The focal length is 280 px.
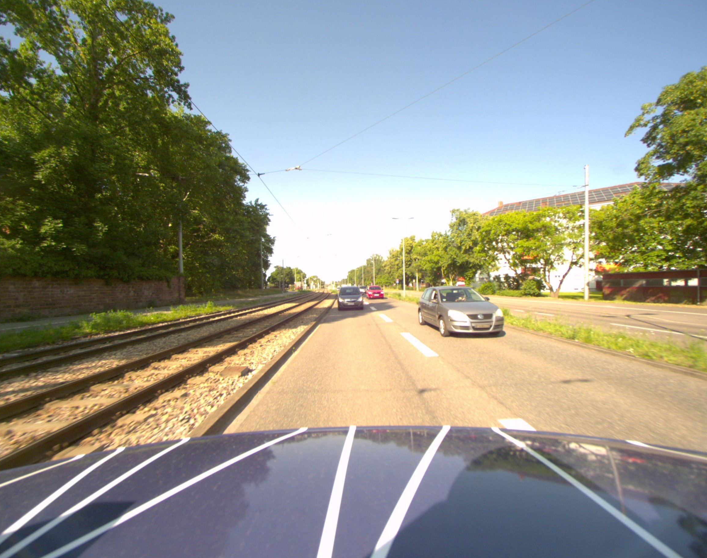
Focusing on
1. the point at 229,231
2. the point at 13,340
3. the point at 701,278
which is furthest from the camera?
the point at 229,231

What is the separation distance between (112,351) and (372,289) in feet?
89.9

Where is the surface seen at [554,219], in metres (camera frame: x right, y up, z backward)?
(17.23, 5.05, -23.93)

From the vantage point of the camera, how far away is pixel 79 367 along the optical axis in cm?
569

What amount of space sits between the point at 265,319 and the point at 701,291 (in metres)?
25.4

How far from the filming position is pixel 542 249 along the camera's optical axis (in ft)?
76.5

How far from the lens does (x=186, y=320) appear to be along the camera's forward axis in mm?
14127

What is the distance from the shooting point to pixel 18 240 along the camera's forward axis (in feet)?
42.5

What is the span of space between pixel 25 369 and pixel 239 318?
8.11m

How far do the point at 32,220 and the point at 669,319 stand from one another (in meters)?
28.2

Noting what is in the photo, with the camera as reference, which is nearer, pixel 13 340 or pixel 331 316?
pixel 13 340

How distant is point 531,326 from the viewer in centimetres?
911

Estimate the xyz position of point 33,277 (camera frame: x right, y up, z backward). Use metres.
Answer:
(-14.25, 0.05, -12.38)

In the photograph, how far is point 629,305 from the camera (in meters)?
17.1

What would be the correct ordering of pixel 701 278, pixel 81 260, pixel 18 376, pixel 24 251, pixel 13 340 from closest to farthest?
pixel 18 376, pixel 13 340, pixel 24 251, pixel 81 260, pixel 701 278

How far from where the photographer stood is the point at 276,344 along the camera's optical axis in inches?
311

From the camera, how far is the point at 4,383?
455 centimetres

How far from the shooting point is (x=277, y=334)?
30.7 feet

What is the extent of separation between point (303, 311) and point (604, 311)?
17.2 m

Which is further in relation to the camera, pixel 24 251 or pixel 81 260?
pixel 81 260

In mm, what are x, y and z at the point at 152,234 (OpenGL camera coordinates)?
(-13840, 2997, -19185)

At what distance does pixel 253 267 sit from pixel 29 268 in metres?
47.3

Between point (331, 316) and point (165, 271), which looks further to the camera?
point (165, 271)
